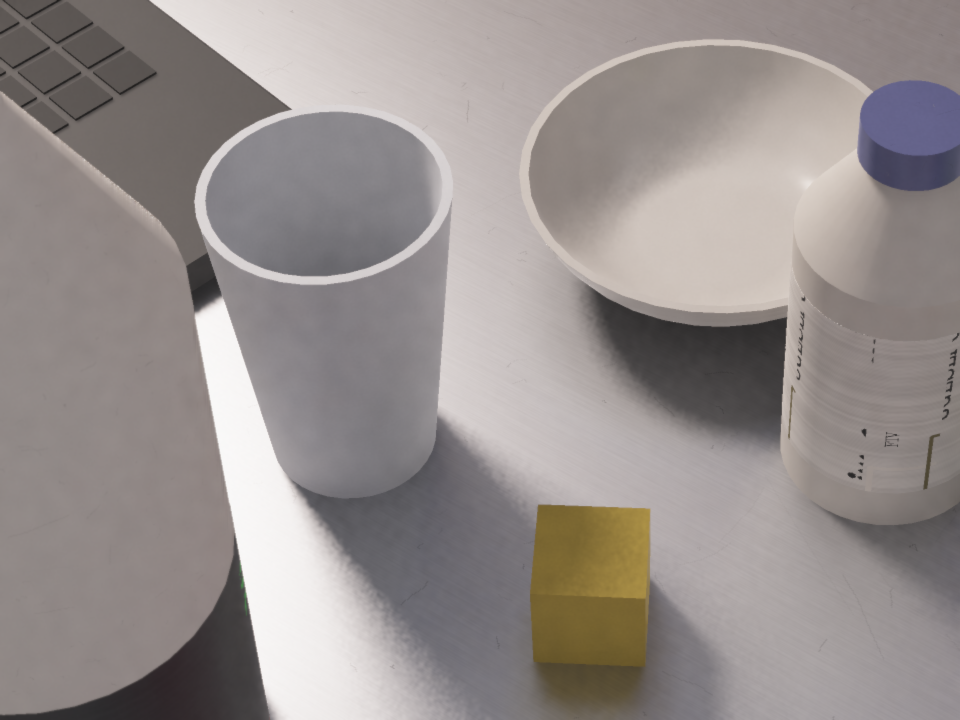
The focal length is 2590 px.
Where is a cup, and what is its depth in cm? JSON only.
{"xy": [342, 332], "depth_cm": 72.3}
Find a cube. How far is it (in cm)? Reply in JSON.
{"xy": [590, 585], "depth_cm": 72.3}
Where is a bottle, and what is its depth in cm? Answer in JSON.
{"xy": [879, 317], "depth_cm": 70.9}
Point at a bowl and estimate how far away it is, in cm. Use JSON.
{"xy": [688, 174], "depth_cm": 87.4}
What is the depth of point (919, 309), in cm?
70.4
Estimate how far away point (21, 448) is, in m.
0.50
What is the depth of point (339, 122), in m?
0.76
